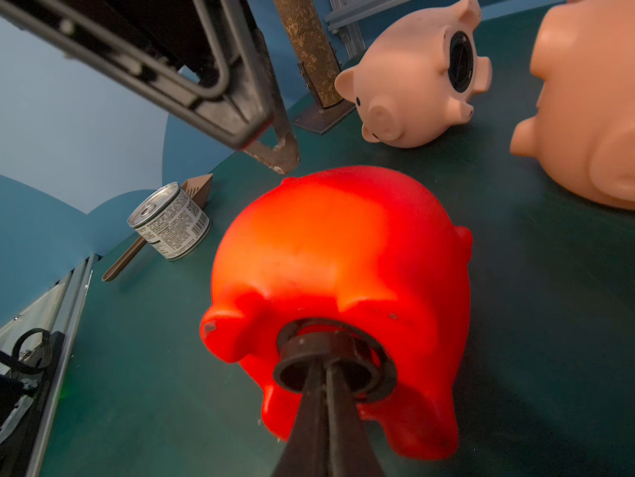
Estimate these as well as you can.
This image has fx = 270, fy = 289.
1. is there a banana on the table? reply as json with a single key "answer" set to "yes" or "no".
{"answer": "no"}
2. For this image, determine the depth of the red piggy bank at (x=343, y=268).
Approx. 8cm.
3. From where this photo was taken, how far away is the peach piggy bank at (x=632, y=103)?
Approx. 11cm.
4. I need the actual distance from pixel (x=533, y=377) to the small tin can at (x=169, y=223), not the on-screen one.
Approx. 36cm.
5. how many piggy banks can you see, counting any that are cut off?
there are three piggy banks in view.
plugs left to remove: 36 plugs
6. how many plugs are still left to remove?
there are 36 plugs left to remove.
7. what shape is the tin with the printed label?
it's a short cylinder.
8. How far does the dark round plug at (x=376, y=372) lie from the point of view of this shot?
Approx. 8cm.
